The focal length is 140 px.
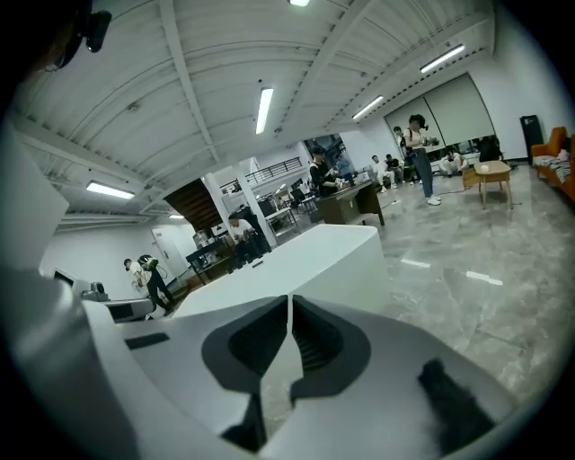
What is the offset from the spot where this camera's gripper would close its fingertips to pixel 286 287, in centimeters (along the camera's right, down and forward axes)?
(-0.9, 21.2, 50.1)

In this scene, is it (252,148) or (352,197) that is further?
(252,148)

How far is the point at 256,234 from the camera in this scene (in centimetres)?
333.6

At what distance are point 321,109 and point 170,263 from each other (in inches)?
282.86

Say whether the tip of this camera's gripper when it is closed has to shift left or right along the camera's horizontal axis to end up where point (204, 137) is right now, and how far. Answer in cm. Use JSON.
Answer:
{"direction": "left", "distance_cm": 179.4}

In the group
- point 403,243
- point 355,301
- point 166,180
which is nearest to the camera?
point 355,301

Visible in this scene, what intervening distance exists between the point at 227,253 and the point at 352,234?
3554 millimetres

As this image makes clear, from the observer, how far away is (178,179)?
9.881 feet

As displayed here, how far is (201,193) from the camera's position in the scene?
411.0 cm

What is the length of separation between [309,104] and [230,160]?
8.414ft

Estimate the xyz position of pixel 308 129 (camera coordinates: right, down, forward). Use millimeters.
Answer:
(649, -3428, 3986)

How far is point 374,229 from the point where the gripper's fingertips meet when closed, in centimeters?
80.5

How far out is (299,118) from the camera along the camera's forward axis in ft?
10.162

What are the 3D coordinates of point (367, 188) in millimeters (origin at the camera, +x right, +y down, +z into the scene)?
(1203, -656, 1894)

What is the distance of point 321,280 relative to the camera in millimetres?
596

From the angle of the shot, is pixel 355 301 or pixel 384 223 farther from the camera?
pixel 384 223

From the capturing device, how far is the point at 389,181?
12.678 ft

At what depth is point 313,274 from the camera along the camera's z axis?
1.989ft

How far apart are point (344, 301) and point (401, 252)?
41.16 inches

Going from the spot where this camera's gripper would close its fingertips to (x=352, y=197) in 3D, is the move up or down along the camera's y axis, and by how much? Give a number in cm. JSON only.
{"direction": "up", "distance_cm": 53.8}

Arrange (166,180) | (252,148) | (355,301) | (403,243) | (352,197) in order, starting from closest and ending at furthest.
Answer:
(355,301)
(403,243)
(352,197)
(166,180)
(252,148)

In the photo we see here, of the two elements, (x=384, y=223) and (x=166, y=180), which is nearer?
(x=384, y=223)

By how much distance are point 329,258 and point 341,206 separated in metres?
1.191

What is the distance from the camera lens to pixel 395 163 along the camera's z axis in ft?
12.856

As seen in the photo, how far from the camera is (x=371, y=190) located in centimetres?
184.1

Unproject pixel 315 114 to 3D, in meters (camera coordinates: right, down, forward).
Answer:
(0.750, -3.313, 3.152)

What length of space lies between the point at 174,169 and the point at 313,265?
407.6 cm
